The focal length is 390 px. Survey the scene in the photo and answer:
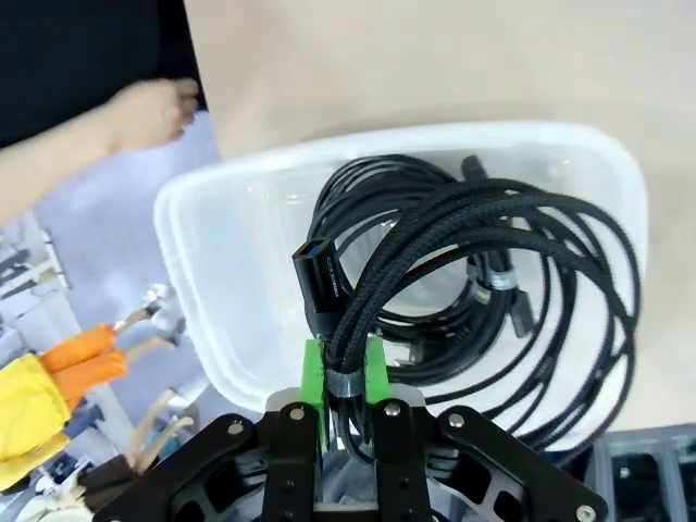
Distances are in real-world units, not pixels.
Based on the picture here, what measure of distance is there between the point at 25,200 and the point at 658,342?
2.164 ft

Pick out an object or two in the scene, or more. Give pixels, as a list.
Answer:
- clear bin (219,240)
- cable coil (479,283)
- plug (321,285)

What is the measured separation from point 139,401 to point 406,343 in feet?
9.651

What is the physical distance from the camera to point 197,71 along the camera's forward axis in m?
0.488

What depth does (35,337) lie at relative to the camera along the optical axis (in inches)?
102.69

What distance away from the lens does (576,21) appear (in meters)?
0.214

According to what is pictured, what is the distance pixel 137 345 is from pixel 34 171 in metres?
1.864

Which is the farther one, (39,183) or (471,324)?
(39,183)

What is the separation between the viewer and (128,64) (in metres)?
0.395

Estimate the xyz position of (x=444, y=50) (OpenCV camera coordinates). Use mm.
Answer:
(74, -166, 264)

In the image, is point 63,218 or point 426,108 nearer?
point 426,108

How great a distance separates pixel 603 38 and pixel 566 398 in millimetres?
328

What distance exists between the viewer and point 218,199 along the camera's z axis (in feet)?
1.029

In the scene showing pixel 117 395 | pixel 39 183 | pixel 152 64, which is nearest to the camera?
pixel 39 183

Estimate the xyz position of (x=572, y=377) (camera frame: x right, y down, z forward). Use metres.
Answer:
(0.218, 0.107, 0.329)

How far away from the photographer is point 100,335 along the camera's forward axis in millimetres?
1734

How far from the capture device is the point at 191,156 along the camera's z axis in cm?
151.0

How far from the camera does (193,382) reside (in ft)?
7.094
